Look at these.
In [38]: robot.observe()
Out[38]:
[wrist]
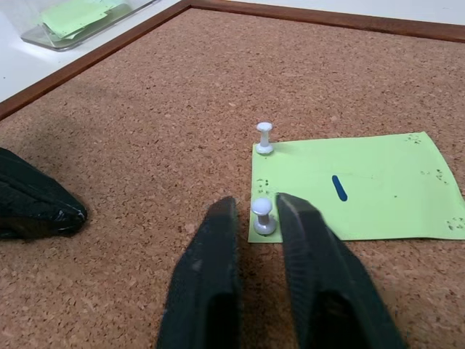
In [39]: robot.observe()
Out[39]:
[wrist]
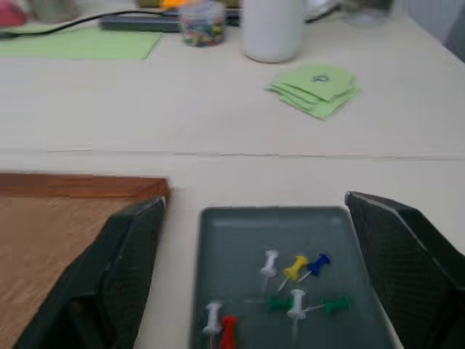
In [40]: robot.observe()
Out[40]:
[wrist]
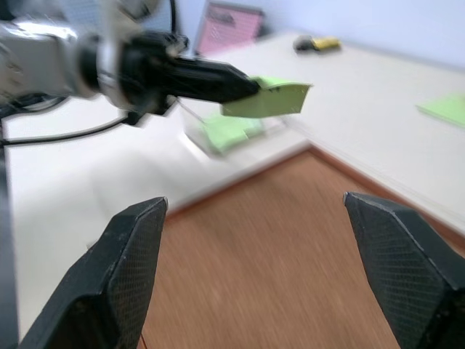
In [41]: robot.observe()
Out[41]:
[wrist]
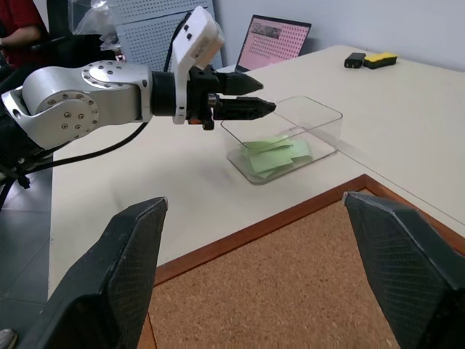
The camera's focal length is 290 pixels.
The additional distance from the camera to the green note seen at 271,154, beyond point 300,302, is 15.2 cm.
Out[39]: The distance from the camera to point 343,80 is 32.9 cm.
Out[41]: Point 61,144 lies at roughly 27.7 cm from the camera.
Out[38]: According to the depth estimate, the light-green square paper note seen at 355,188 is 10.8 cm from the camera.
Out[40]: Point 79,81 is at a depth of 21.9 cm.
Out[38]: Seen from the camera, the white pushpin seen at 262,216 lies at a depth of 9.5 cm.
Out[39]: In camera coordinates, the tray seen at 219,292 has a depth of 17.4 cm.
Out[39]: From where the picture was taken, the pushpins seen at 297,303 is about 16.6 cm away.
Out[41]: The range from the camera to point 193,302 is 23.7 cm.
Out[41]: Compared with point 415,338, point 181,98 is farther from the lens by 23.3 cm.
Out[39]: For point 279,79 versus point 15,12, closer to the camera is point 279,79.
